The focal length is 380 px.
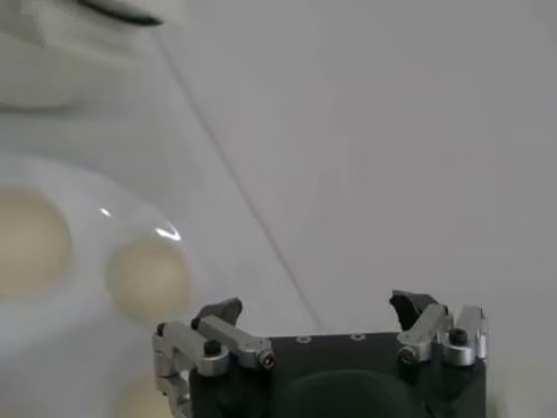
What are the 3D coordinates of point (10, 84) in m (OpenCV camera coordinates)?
(-0.243, -0.113, 0.352)

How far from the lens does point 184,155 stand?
1.893 ft

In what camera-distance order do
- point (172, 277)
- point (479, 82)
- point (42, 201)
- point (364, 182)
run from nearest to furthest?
point (42, 201)
point (172, 277)
point (479, 82)
point (364, 182)

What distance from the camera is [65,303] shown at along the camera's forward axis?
1.030 feet

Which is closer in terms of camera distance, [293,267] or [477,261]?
[477,261]

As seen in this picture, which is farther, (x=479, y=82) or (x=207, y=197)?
(x=207, y=197)

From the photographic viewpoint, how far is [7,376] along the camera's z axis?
25.7cm

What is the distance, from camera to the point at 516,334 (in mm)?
505

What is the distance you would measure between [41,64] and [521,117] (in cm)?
53.3

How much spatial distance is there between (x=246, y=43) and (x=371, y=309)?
0.471 meters

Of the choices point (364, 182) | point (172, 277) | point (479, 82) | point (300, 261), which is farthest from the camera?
point (300, 261)

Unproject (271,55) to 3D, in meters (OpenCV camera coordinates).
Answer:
(-0.010, -0.240, 0.589)

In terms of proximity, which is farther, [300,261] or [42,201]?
[300,261]

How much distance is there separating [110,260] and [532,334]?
1.796ft

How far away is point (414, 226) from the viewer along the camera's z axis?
0.540 metres

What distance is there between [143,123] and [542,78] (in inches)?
20.61

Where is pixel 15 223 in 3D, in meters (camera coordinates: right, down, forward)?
(-0.213, 0.012, 0.312)

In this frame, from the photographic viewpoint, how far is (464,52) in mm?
473

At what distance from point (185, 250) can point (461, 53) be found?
0.431 meters

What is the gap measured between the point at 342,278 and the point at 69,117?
438mm

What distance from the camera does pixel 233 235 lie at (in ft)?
1.864

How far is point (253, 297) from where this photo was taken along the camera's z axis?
527 mm

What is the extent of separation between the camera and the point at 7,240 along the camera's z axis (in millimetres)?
301
